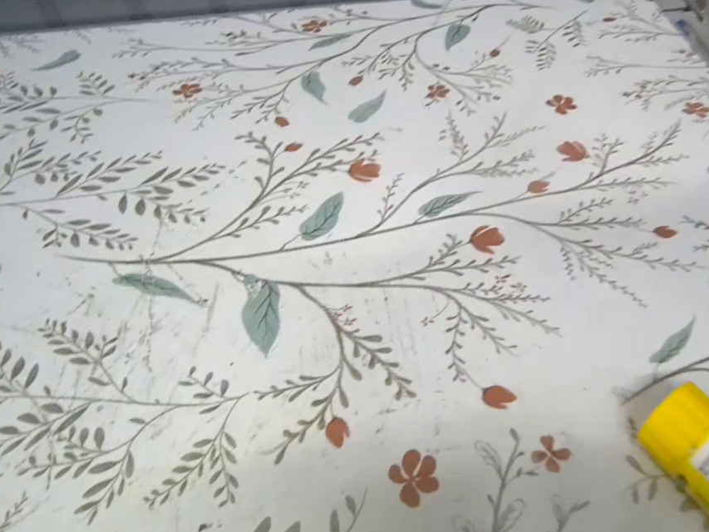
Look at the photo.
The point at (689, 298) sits 205 millimeters from the camera.
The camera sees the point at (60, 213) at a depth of 293 millimeters.
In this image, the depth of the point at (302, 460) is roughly 192 millimeters.
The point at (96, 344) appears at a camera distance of 238 millimeters.
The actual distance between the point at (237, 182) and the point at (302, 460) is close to 144 millimeters.
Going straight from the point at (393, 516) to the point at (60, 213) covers 209 millimeters.
